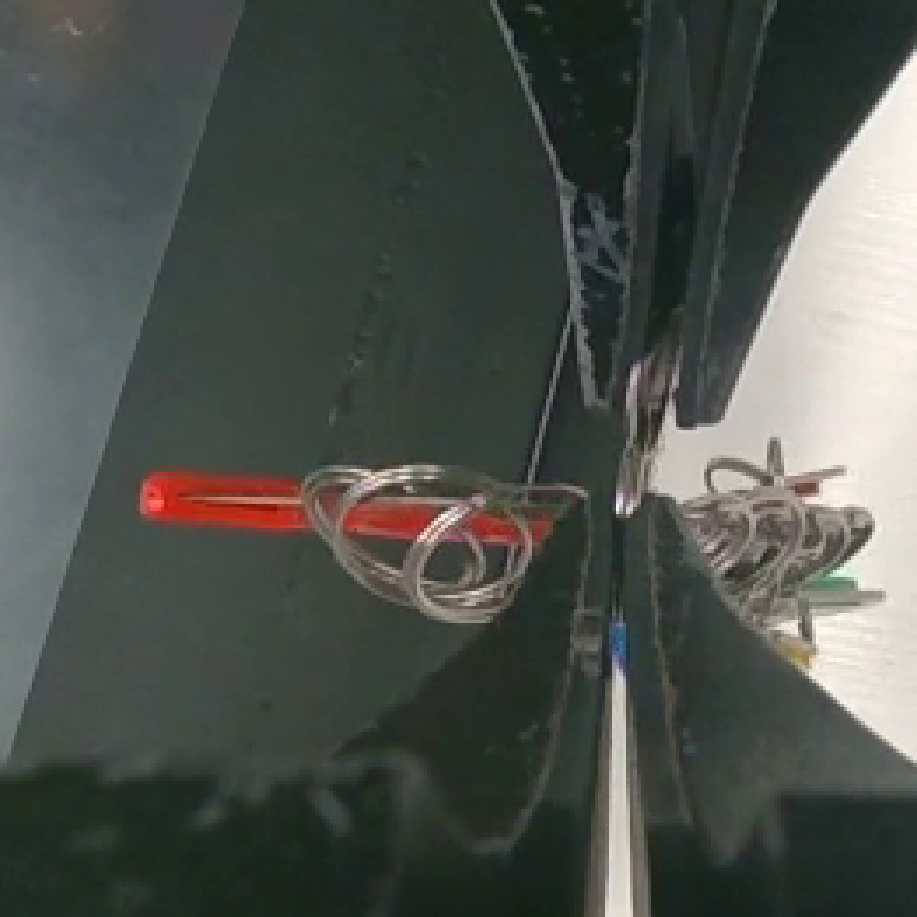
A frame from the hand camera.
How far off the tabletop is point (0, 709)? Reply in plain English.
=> Relative to the tabletop, the height of point (0, 709) is 0 inches.
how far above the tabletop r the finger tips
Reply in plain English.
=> The fingertips are 10 inches off the tabletop.
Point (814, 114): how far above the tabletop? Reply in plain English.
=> Relative to the tabletop, the height of point (814, 114) is 12 inches.
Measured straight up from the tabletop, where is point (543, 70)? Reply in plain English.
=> Relative to the tabletop, the height of point (543, 70) is 12 inches.
